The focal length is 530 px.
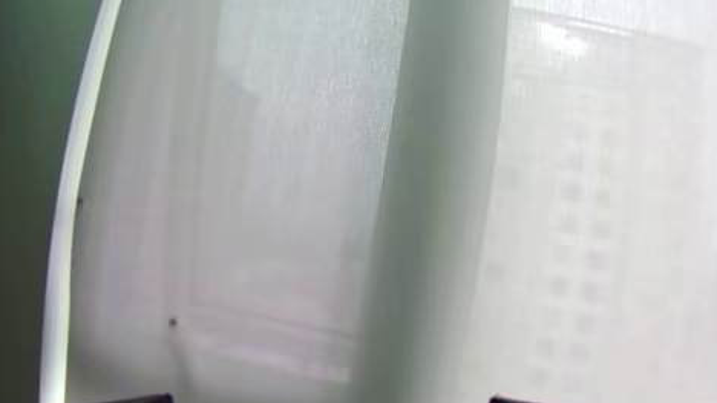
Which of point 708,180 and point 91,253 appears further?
point 91,253

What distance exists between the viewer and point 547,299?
0.584 m

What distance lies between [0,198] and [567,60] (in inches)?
35.86

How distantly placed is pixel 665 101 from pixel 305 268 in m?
0.504

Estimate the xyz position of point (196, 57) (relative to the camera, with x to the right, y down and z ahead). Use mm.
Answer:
(-228, -213, 721)

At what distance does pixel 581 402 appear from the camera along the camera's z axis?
0.558 m

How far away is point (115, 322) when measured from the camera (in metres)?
0.701

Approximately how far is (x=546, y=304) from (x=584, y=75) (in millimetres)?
284

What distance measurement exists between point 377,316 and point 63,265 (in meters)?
0.498

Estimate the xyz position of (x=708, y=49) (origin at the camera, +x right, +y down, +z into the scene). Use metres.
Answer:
(0.460, -0.217, 0.568)

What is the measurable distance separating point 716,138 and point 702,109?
40 millimetres

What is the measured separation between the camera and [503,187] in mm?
611

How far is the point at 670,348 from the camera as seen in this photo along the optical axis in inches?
21.32

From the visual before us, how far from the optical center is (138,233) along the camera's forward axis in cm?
70.7

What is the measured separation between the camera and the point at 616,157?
58.4 centimetres

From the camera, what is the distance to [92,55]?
0.763 meters

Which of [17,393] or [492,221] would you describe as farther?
[17,393]

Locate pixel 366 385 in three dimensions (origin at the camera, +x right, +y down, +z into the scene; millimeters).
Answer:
(12, 222, 615)

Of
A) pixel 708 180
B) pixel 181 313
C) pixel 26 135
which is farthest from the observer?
pixel 26 135

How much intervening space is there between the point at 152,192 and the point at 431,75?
0.410m

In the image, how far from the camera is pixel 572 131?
60.0 cm

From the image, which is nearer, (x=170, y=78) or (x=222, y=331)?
(x=222, y=331)

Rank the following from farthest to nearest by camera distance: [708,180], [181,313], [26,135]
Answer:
[26,135]
[181,313]
[708,180]
